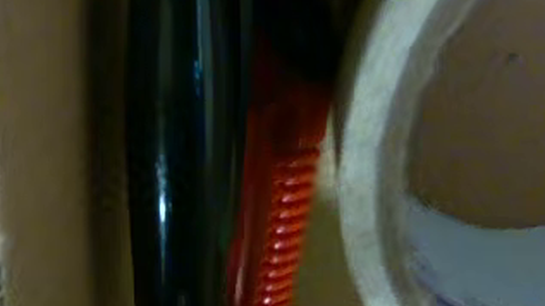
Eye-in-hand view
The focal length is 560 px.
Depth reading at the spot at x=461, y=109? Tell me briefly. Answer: 143 mm from the camera.
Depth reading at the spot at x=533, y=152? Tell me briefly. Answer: 146 mm from the camera.
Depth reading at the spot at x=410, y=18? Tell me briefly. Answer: 82 mm from the camera.
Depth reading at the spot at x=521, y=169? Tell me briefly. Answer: 148 mm from the camera.
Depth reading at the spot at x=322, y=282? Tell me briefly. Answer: 159 mm from the camera.
